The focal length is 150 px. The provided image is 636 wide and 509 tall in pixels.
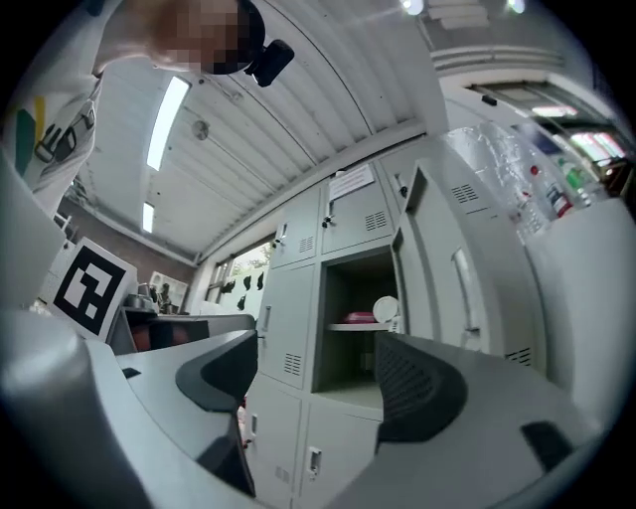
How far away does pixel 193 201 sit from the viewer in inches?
84.13

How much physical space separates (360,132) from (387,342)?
6.180ft

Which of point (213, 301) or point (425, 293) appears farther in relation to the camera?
point (213, 301)

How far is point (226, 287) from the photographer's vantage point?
2.73 m

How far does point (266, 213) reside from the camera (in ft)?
7.11

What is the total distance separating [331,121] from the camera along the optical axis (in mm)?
1200

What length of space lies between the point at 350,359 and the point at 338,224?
0.56 metres

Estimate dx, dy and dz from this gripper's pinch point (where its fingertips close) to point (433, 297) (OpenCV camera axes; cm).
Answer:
(19.3, 0.7, 8.4)

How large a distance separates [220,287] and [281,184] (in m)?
2.44

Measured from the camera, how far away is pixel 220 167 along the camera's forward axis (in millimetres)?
1640

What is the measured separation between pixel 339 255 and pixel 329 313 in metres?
0.20

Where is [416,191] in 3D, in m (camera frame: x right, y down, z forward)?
(0.183, -0.119, 0.220)

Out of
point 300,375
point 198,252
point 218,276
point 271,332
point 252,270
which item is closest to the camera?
point 300,375

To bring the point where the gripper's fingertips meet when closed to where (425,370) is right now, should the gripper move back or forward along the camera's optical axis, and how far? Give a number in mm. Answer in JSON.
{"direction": "back", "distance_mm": 66}

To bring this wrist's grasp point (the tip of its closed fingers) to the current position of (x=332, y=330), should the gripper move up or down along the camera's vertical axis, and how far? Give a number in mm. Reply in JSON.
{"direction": "down", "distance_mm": 175}

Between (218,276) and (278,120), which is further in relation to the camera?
(218,276)

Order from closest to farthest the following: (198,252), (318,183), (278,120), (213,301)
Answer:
(278,120)
(318,183)
(213,301)
(198,252)

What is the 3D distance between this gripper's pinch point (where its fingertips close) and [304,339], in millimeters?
386

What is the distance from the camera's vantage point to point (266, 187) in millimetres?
1975

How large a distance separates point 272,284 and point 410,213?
57.8 cm

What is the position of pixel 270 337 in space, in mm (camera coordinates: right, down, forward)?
(-159, 300, 524)

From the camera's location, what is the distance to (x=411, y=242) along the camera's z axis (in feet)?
0.84

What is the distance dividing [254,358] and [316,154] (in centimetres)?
194.6

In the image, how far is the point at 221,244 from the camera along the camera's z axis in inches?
118.64

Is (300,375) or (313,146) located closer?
(300,375)

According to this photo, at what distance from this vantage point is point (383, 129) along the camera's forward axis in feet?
3.93

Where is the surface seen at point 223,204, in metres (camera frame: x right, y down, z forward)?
(-1.515, -0.927, 2.243)
